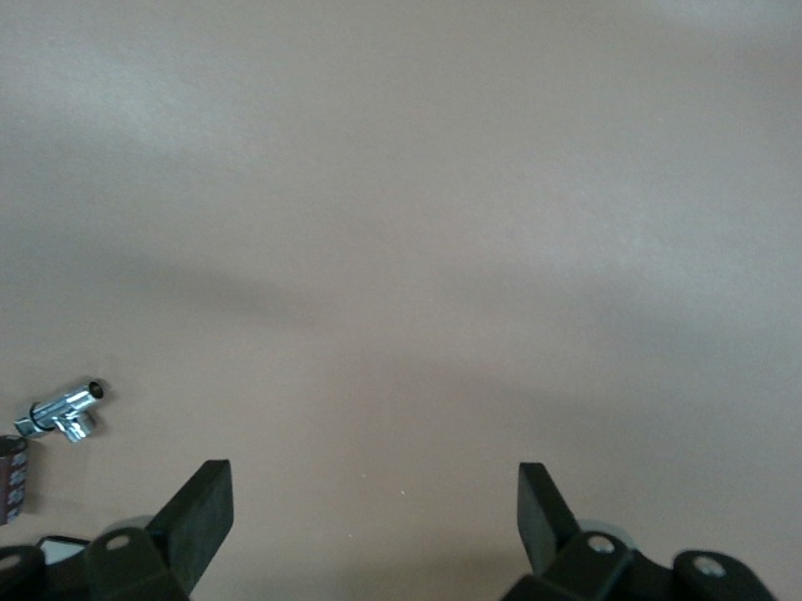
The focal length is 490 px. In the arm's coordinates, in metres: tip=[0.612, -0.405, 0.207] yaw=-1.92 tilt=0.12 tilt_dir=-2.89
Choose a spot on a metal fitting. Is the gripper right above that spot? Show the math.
Metal fitting: pixel (65, 413)
Where the gripper would land: (373, 337)
Gap right in the picture ≈ -0.226 m
Gap up in the picture ≈ -0.045 m
Picture right, in the arm's axes = (cos(yaw), sin(yaw)) = (cos(-1.92), sin(-1.92)) = (-0.342, -0.940)
Picture up, in the arm's axes = (-sin(yaw), cos(yaw)) = (0.940, -0.342)
Move = gap right × picture right + gap up × picture up = -0.226 × (-0.342, -0.940) + (-0.045) × (0.940, -0.342) = (0.035, 0.228) m
Goal = tip + move = (0.612, -0.405) + (0.035, 0.228) = (0.647, -0.177) m
Length of the move = √(0.035² + 0.228²) = 0.231 m
Lined up (within 0.02 m)? 0.231 ≥ 0.02, so no
